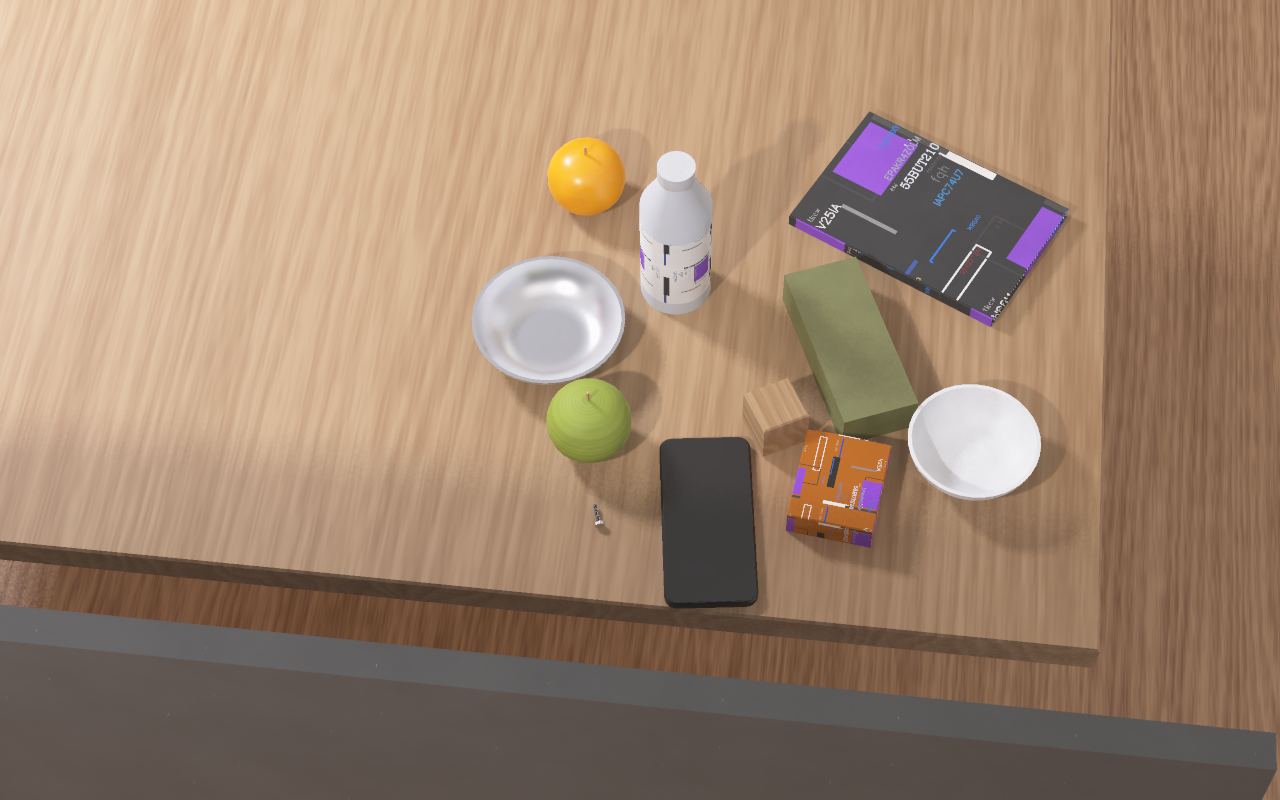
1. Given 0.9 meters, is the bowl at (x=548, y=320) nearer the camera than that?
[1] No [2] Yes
1
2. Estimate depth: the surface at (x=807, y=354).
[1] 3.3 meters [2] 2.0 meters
2
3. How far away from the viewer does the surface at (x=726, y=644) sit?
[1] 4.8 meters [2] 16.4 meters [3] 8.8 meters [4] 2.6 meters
4
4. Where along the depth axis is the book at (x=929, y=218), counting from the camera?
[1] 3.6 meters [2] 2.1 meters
2
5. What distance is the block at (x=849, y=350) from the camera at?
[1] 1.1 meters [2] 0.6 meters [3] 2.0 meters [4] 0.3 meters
3
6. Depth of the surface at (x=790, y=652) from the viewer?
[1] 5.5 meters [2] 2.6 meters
2
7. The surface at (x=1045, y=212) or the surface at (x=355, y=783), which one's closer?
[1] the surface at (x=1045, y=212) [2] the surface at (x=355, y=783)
2
